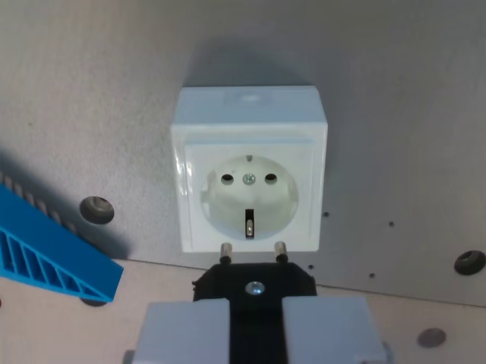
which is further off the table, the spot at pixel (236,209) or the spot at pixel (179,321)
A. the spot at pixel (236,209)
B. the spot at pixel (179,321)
B. the spot at pixel (179,321)
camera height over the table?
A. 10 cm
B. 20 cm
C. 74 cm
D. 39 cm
B. 20 cm
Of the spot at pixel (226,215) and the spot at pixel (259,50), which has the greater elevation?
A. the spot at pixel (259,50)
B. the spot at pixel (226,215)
B. the spot at pixel (226,215)
